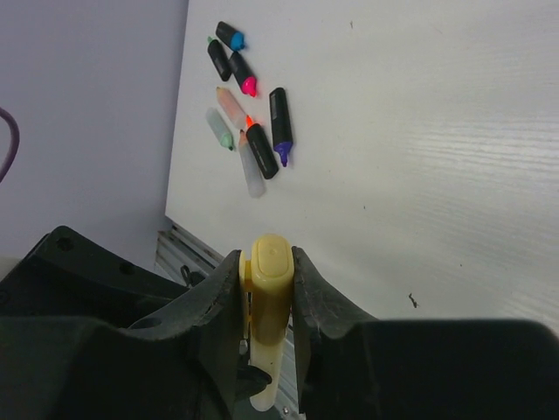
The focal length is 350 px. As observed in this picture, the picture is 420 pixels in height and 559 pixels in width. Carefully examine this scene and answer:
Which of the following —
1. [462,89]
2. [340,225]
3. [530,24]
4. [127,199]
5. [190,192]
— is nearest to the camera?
[530,24]

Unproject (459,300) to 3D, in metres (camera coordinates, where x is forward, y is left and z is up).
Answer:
(0.250, -0.131, -0.064)

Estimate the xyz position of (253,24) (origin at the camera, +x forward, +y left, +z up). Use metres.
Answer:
(0.476, 0.038, 0.261)

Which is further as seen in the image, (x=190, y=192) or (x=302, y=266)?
(x=190, y=192)

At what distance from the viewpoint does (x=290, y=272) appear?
0.119 meters

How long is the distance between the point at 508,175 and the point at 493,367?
0.239 metres

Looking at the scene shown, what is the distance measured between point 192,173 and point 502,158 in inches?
19.75

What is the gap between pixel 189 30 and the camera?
645 millimetres

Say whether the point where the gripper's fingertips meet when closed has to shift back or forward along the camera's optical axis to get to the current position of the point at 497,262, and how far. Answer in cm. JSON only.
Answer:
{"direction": "forward", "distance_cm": 8.2}

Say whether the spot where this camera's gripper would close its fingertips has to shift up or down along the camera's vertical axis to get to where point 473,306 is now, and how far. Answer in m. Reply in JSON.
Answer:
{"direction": "down", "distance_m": 0.047}

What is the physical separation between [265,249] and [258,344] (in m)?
0.044

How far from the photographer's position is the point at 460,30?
9.98 inches

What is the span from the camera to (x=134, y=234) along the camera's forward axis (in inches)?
28.28

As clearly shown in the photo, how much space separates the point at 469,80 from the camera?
24.8 cm

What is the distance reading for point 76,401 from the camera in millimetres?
33

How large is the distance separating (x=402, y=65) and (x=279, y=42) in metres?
0.194

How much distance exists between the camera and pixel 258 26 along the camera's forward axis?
1.529 feet

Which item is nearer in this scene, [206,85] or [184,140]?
[206,85]

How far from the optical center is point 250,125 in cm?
45.9

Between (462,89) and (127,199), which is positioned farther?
(127,199)

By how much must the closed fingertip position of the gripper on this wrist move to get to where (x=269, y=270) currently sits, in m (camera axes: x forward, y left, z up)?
(-0.031, -0.001, -0.001)

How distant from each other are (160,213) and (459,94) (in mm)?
631

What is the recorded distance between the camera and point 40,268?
6.62 inches

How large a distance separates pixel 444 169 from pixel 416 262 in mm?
76

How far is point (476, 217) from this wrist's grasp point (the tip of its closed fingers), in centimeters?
17.2

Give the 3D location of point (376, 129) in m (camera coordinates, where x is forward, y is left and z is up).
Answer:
(0.312, -0.086, 0.075)

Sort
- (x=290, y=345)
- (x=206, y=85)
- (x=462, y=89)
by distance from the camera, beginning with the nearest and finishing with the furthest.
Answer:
(x=462, y=89) → (x=290, y=345) → (x=206, y=85)
